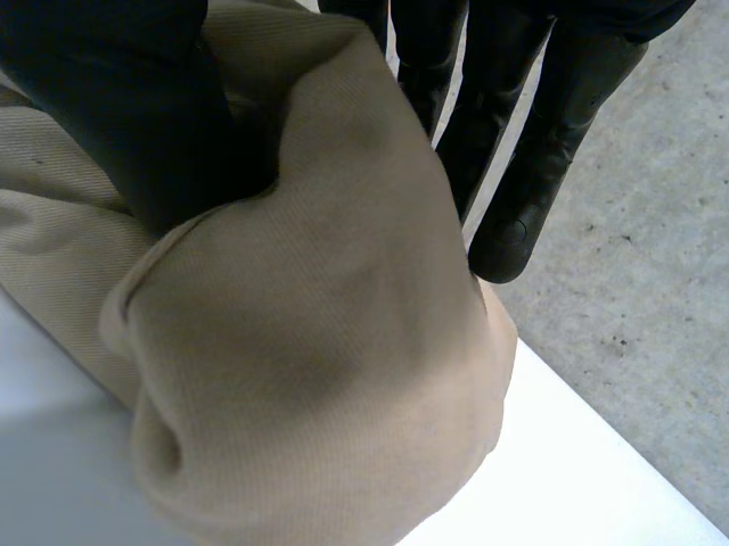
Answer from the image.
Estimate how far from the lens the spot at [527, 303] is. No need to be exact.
Roughly 552 millimetres.
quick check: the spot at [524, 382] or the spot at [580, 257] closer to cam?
The spot at [524, 382].
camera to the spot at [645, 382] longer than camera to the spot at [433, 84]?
Yep.
